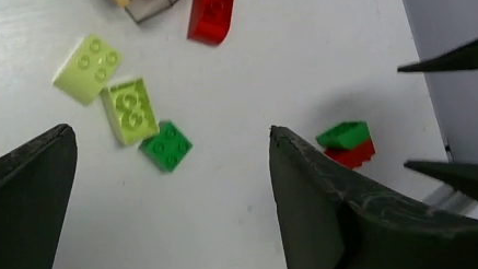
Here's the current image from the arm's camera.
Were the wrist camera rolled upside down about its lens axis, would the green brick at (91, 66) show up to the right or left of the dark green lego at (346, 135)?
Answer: Right.
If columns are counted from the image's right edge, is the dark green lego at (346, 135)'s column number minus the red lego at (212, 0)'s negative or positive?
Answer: Negative.
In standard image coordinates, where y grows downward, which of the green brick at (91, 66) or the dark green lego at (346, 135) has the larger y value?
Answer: The dark green lego.
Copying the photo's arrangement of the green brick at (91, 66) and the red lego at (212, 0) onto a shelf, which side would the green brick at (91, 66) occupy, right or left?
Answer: Left.
